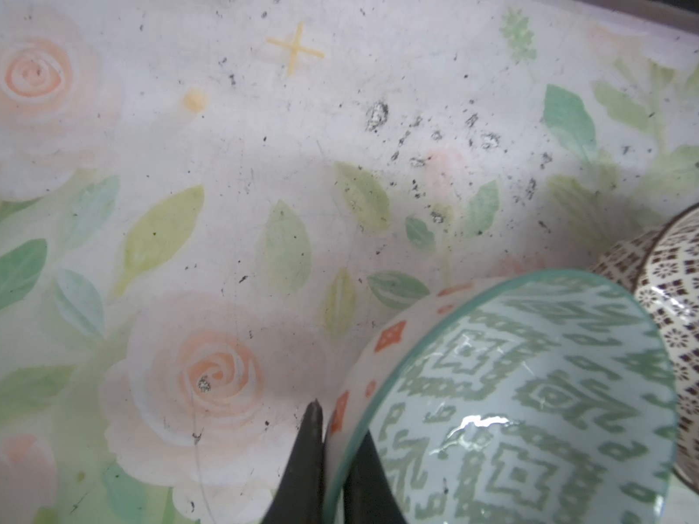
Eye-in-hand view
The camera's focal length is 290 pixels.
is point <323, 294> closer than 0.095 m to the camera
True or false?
False
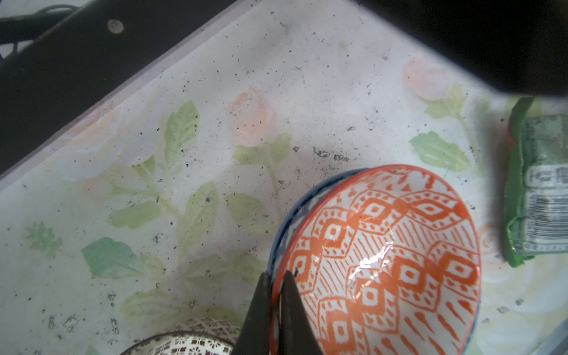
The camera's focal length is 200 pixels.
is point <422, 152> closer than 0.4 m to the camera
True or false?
True
